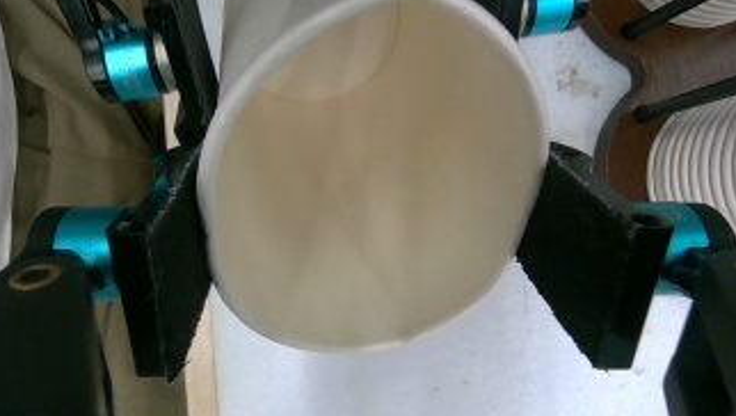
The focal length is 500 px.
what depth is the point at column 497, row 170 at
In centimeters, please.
Around 10.1 cm.
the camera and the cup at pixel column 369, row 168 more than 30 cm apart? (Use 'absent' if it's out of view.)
no
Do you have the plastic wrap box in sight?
no
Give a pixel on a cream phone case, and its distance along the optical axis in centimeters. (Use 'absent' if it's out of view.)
absent
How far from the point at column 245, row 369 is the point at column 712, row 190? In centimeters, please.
Best guess: 20.0 cm.
